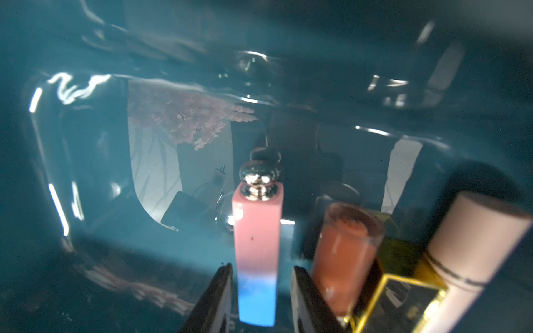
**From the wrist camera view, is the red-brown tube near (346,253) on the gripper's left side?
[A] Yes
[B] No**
[B]

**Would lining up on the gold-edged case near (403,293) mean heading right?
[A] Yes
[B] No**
[A]

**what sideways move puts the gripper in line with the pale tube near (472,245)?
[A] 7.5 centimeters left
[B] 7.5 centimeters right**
[B]

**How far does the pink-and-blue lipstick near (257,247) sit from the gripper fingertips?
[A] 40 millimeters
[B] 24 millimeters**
[B]

